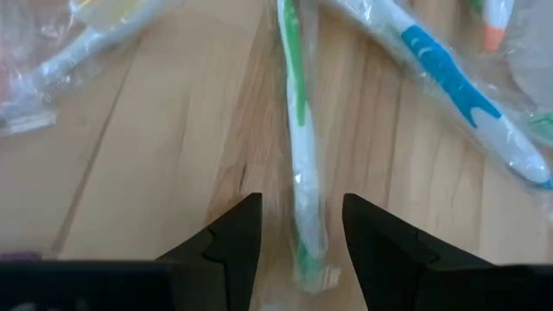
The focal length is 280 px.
If you slide a card upward over the picture from the bottom, which of the blue-and-white toothbrush located at column 449, row 82 or the wrapped green-and-white toothbrush located at column 297, row 164 disappears later?
the blue-and-white toothbrush

Which direction, left or right, is a sideways-moving arm going if it passes over the wrapped green-and-white toothbrush located at column 297, row 164 before the blue-and-white toothbrush located at column 449, row 82?
right

If I drag the blue-and-white toothbrush located at column 449, row 82 straight toward the wrapped green-and-white toothbrush located at column 297, row 164, which way does it move in the image, right or left?
left

If fog creeps into the image from the top edge, which of the blue-and-white toothbrush located at column 449, row 82 or the wrapped green-and-white toothbrush located at column 297, row 164 is swallowed first?
the blue-and-white toothbrush

